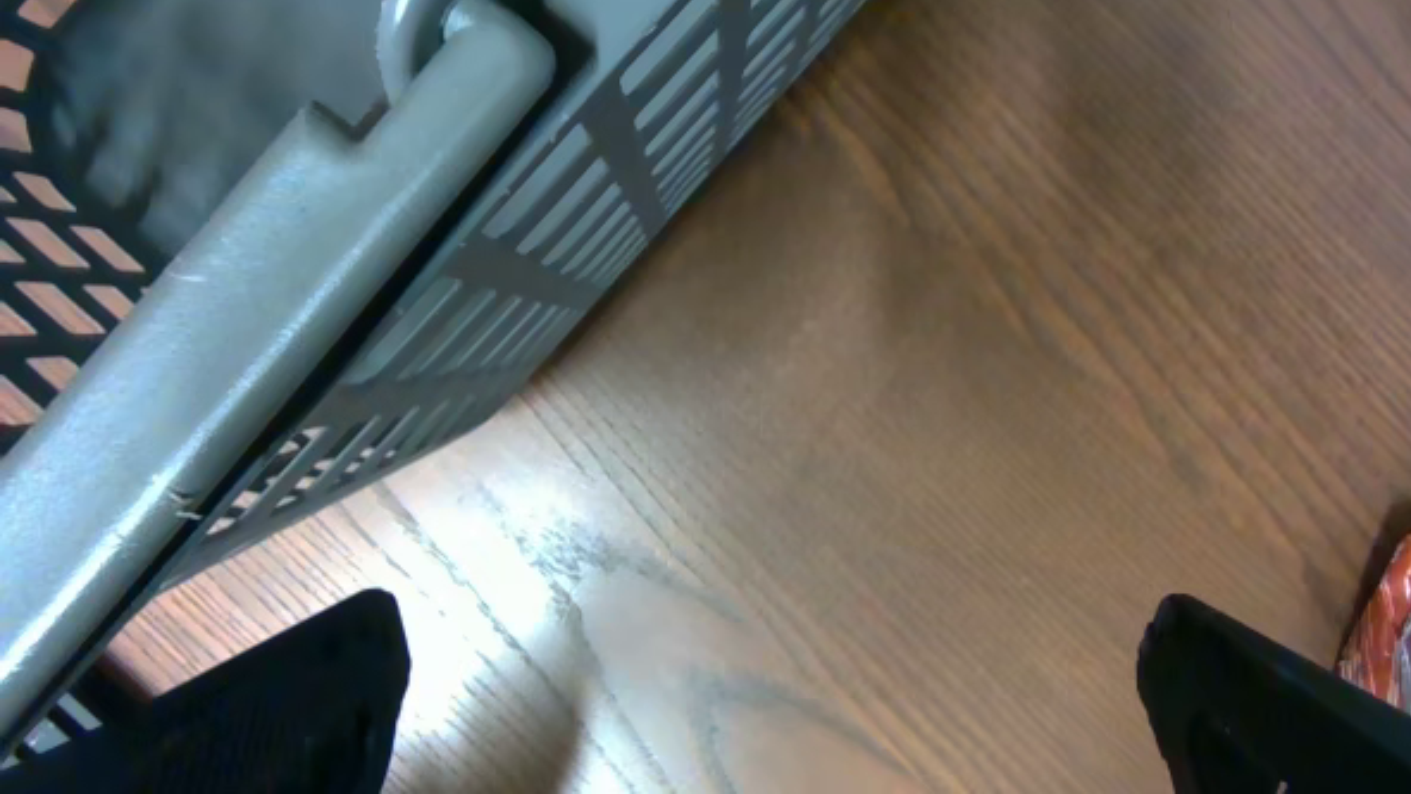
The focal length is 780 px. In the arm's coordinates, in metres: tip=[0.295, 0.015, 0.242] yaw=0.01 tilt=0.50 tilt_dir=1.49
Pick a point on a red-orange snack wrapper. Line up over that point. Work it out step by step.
Red-orange snack wrapper: pixel (1400, 659)
Spot straight below the gripper: (736, 467)
Error right in the picture ~ 0.283 m
Error up in the picture ~ -0.078 m
Picture right, in the arm's axes = (cos(yaw), sin(yaw)) = (cos(0.01), sin(0.01)) = (1.000, 0.010)
Picture up, in the arm's axes = (-sin(yaw), cos(yaw)) = (-0.010, 1.000)
Move = error right * picture right + error up * picture up = 0.283 * (1.000, 0.010) + (-0.078) * (-0.010, 1.000) = (0.284, -0.075) m
Target = tip + move = (0.295, 0.015) + (0.284, -0.075) = (0.579, -0.060) m
Distance to move = sqrt(0.284**2 + (-0.075)**2) = 0.294 m
Already lined up (within 0.02 m)? 0.294 >= 0.02, so no
